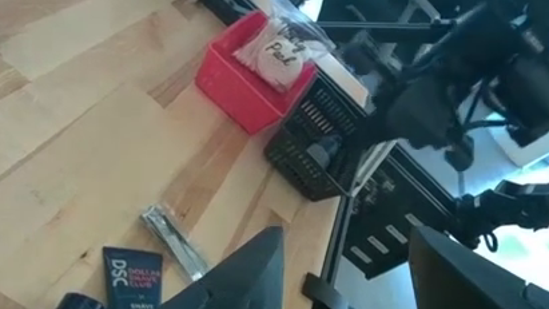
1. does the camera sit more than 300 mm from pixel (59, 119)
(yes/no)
yes
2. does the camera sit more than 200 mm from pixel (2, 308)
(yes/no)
yes
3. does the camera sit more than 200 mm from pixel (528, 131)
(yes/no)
yes
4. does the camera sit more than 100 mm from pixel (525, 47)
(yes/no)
yes
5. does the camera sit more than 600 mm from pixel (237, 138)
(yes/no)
no
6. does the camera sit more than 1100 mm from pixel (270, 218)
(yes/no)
no
